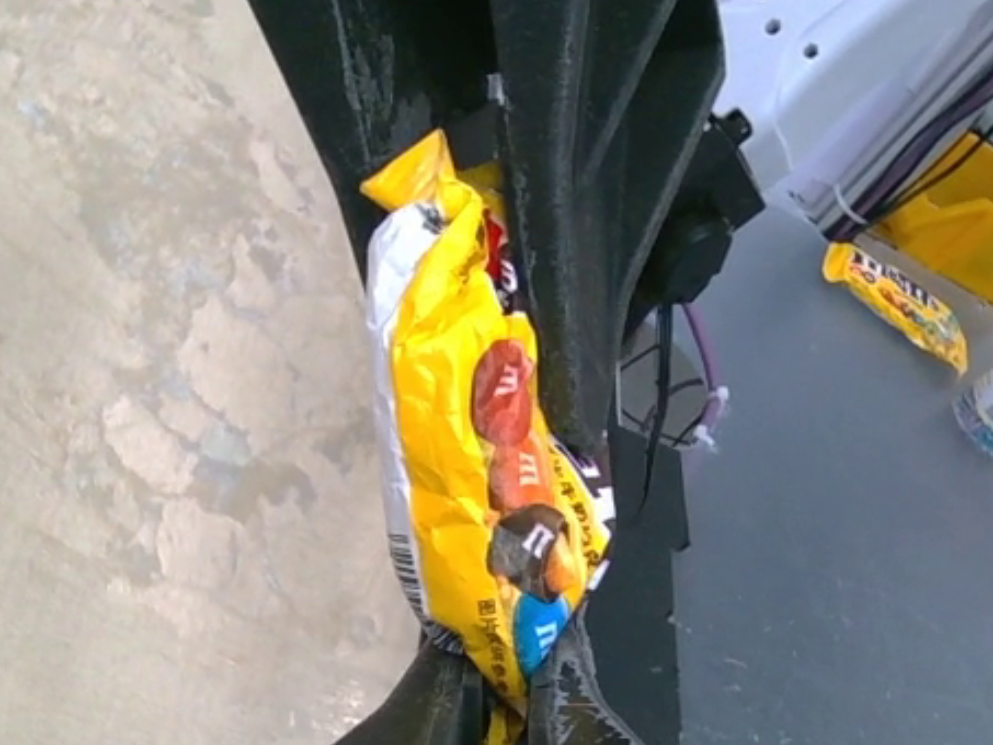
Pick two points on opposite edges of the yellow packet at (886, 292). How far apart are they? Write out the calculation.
Real span: about 13.8 cm
Opposite edges: (827, 250), (966, 350)
Apparent span = sqrt((966 - 827)^2 + (350 - 250)^2) = 171 px
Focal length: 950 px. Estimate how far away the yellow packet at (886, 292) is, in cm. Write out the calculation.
Distance from the camera = focal length * real span / apparent span = 950 * 13.8 / 171 = 76.7 cm
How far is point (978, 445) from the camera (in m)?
0.681
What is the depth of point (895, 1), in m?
0.358
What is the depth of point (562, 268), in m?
0.126
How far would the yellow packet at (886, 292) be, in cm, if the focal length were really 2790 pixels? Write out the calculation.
Distance from the camera = focal length * real span / apparent span = 2790 * 13.8 / 171 = 225.2 cm
